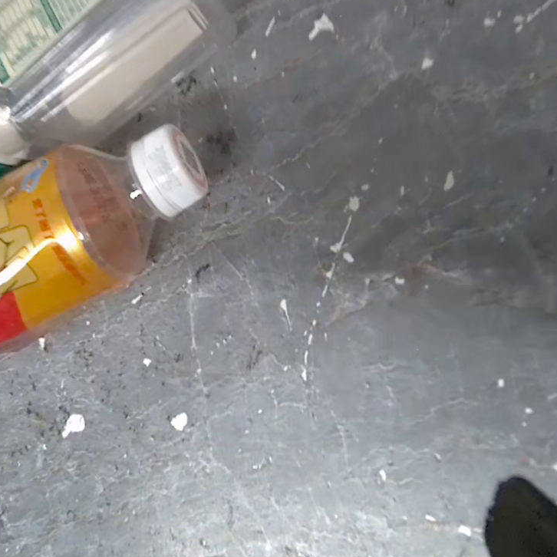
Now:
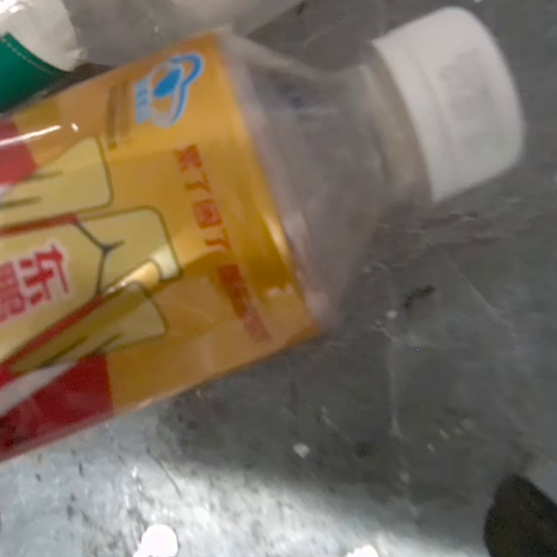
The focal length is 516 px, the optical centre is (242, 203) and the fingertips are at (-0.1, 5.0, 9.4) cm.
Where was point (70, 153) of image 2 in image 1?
out of view
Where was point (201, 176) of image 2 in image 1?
[42, 210]
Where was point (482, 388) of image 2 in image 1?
[235, 317]
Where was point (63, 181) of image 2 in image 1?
out of view
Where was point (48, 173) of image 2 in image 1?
out of view
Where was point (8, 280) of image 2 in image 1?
out of view
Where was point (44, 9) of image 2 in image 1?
out of view
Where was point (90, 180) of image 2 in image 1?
[1, 216]
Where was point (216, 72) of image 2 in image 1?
[51, 166]
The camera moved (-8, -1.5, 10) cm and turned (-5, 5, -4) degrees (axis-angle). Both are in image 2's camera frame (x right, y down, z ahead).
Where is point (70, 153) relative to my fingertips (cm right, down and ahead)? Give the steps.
Same point in image 1: out of view, so can't triangulate
Depth by eye ~ 8.2 cm
Right of the camera = (x - centre x) * depth / focal length = (70 - 242) * 8.2 / 516 = -2.7 cm
Down from the camera = (y - centre y) * depth / focal length = (153 - 203) * 8.2 / 516 = -0.8 cm
Offset = (right, down, depth) - fingertips = (-2.7, -0.8, 8.2) - (-0.1, 5.0, 9.4) = (-2.6, -5.8, -1.2) cm
Is that point where the fingertips would close? no
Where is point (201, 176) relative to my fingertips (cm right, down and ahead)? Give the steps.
Same point in image 1: (42, 210)
Lens distortion: small
Corrected for the turn = (42, 210) rotated by (5, -5, 4) degrees = (-11, 148)
Disparity in x = -11 - 201 = -212 px
Pixels from centre = -11 - 242 = -253 px
Depth = (focal length * move right - pixels from centre * move ahead) / disparity = (516 * (-8) - (-253) * 10) / (-212) = (-4128 - (-2530)) / (-212) = -1598 / (-212) = 7.5 cm
Right of the camera = (x - centre x) * depth / focal length = (201 - 242) * 7.5 / 516 = -0.6 cm
Down from the camera = (y - centre y) * depth / focal length = (176 - 203) * 7.5 / 516 = -0.4 cm
Offset = (right, down, depth) - fingertips = (-0.6, -0.4, 7.5) - (-0.1, 5.0, 9.4) = (-0.5, -5.4, -1.9) cm
Is that point where the fingertips would close? no
